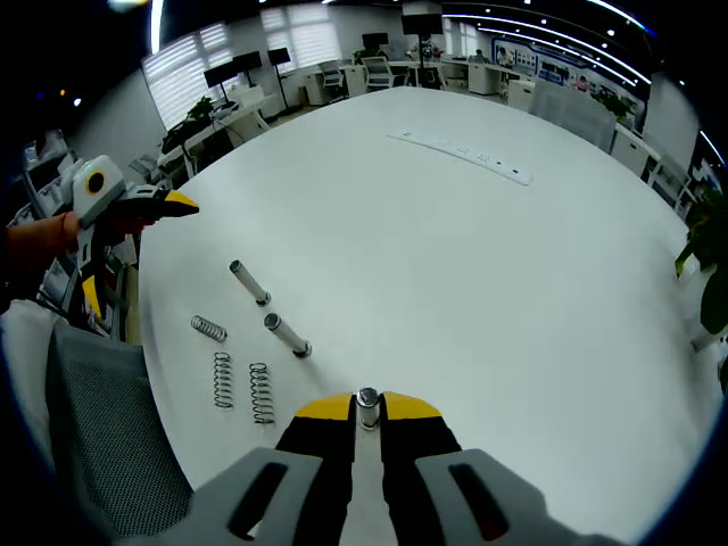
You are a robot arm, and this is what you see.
real distance point (280,407) to point (489,110) = 87.9cm.
point (171,347) → point (440,395) length = 29.8cm.
point (280,407) depth value = 16.6cm.
distance from camera to point (171,347) = 20.9cm.
